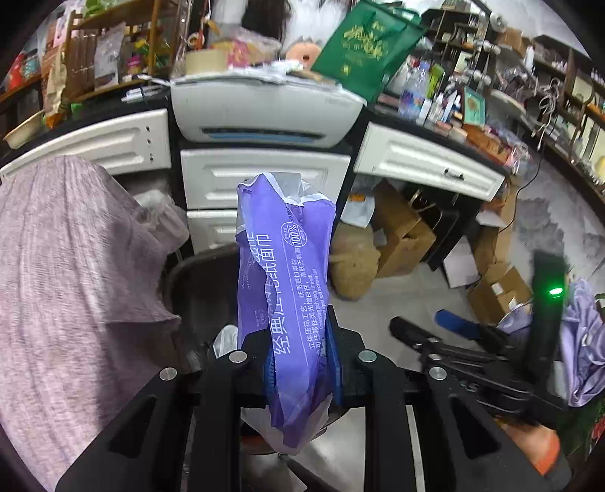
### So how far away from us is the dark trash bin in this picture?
around 14.2 inches

